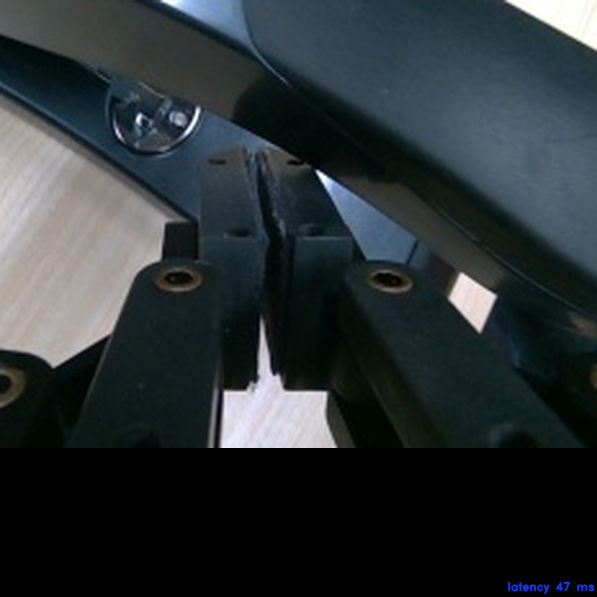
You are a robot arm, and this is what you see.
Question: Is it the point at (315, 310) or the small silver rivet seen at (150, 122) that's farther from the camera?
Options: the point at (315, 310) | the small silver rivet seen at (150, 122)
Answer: the small silver rivet seen at (150, 122)

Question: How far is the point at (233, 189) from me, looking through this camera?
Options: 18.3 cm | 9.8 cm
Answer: 9.8 cm

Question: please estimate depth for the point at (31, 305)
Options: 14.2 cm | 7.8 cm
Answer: 14.2 cm

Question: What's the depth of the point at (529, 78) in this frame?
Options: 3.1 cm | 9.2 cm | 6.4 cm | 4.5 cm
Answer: 9.2 cm

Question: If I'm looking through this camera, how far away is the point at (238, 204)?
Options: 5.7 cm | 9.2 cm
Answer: 9.2 cm

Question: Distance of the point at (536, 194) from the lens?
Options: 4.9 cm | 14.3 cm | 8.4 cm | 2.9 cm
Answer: 8.4 cm

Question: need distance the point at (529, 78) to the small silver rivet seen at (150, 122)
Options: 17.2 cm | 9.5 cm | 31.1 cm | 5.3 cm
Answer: 9.5 cm

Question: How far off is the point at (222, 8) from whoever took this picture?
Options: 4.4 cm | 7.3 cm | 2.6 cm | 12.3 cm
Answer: 7.3 cm

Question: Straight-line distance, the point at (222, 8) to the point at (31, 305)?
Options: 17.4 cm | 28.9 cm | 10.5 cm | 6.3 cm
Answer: 10.5 cm

